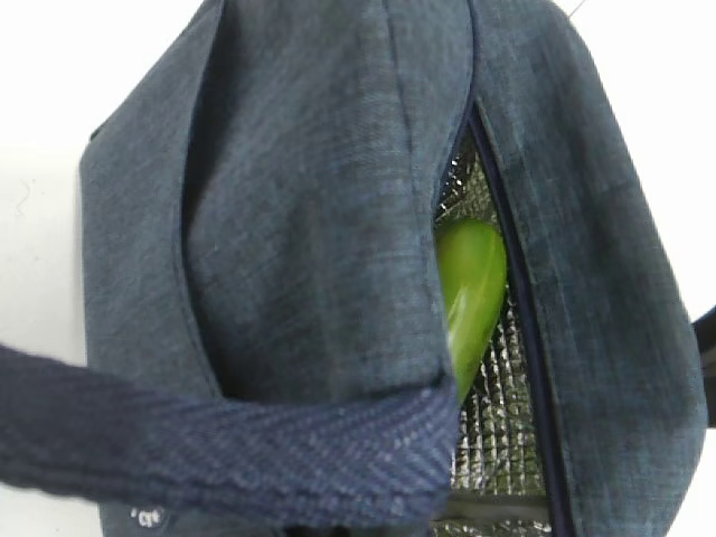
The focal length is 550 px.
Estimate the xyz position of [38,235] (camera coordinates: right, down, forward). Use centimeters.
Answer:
(-14.0, -0.8, 24.1)

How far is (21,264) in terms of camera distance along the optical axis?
0.773 ft

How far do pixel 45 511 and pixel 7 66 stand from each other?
0.20m

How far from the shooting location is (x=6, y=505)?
0.704 ft

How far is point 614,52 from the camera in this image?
0.45 m

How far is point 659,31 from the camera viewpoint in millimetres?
483

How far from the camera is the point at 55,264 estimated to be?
0.24 m

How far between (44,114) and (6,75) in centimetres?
2.5

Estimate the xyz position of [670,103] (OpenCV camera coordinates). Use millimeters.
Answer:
(256, -124, 458)

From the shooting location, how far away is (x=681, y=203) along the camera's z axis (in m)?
0.43

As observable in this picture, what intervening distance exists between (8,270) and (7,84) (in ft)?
0.29

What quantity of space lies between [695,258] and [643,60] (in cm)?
17.1

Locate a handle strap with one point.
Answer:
[225, 453]

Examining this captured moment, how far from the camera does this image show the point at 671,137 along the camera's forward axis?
0.45 m

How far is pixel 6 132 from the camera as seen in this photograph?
24.8 centimetres
